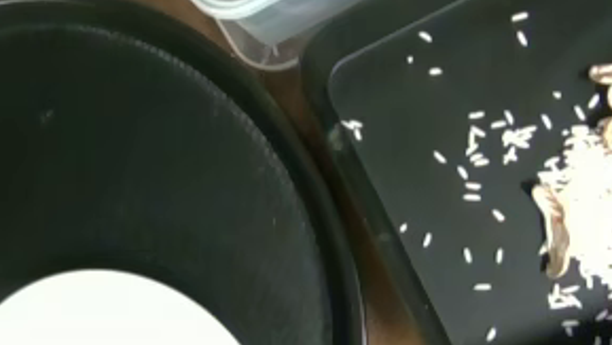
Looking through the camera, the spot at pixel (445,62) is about 13.3 inches away.
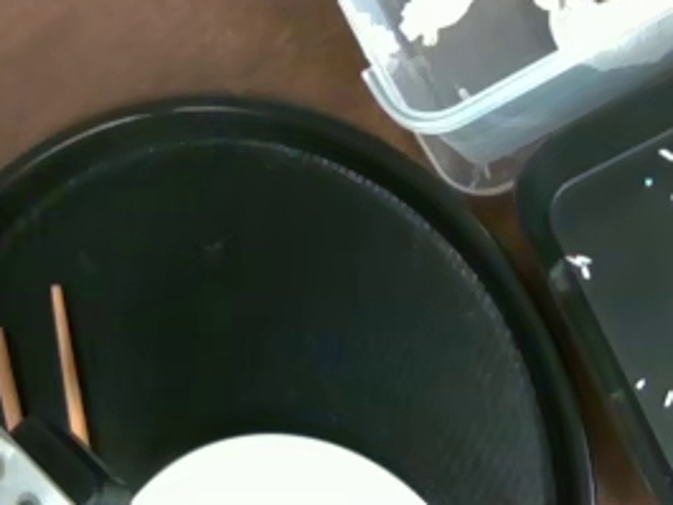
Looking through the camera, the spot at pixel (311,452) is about 13.8 inches away.
